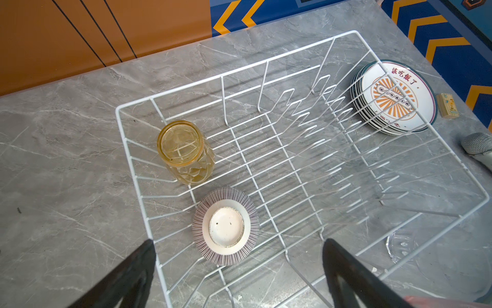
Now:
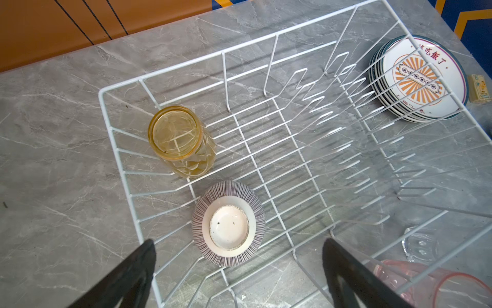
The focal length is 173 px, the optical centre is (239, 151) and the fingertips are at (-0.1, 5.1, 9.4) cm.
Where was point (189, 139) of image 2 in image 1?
[192, 149]
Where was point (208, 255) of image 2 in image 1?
[207, 254]
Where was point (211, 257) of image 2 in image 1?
[209, 256]
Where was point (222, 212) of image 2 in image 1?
[220, 213]
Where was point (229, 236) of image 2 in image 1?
[226, 234]
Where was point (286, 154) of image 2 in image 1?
[278, 163]
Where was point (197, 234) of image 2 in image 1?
[197, 235]
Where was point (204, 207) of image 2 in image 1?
[204, 209]
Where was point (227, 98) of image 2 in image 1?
[225, 113]
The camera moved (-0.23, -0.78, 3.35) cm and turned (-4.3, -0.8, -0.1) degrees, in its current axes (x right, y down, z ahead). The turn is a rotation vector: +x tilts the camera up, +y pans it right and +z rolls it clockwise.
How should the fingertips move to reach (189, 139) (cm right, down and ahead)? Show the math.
Match in image 1: (192, 149)
Lens distortion: small
Without the rotation = (192, 149) rotated by (4.3, 0.8, 0.1) degrees = (194, 136)
Parallax in x = 194 - 189 = 5 px, too small to triangulate
Depth: about 20.3 cm
Right of the camera = (x - centre x) * depth / focal length = (189 - 239) * 20.3 / 173 = -5.9 cm
Down from the camera = (y - centre y) * depth / focal length = (139 - 151) * 20.3 / 173 = -1.4 cm
From the fingertips = (right, down, depth) - fingertips = (-5.9, -1.4, 20.3) - (-0.1, 5.1, 9.4) = (-5.8, -6.5, 10.9) cm
Would the fingertips close on that exact spot? no
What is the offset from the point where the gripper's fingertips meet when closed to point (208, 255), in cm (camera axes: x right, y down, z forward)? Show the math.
Match in image 1: (207, 254)
Lens distortion: small
Without the rotation = (207, 254) rotated by (4.3, 0.8, 0.1) degrees = (211, 237)
Parallax in y = 237 - 255 = -18 px
Pixels from centre = 237 - 151 = 86 px
Depth = (focal length * move down - pixels from centre * move ahead) / parallax = (173 * (-0.78) - 86 * 3.35) / (-18) = (-134.94 - 288.1) / (-18) = -423.04 / (-18) = 23.5 cm
Right of the camera: about -4.3 cm
Down from the camera: about 13.3 cm
From the fingertips = (right, down, depth) - fingertips = (-4.3, 13.3, 23.5) - (-0.1, 5.1, 9.4) = (-4.2, 8.2, 14.1) cm
Would the fingertips close on that exact spot? no
